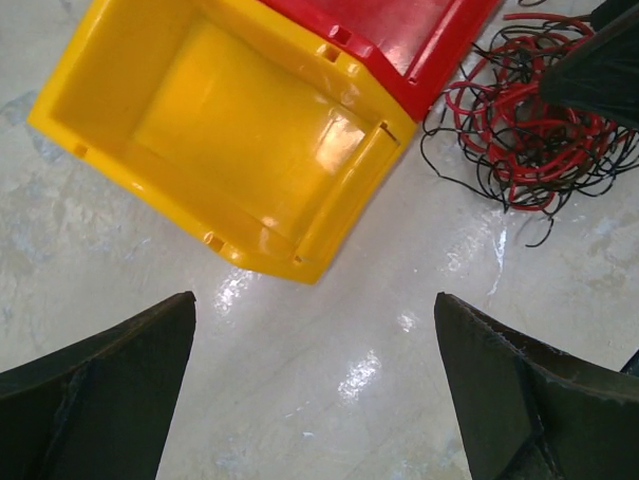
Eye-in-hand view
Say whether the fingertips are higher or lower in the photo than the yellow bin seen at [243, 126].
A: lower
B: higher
A: lower
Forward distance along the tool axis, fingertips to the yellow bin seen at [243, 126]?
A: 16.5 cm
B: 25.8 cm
A: 16.5 cm
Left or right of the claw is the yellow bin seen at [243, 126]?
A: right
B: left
B: left
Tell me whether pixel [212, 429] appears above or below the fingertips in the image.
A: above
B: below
B: below
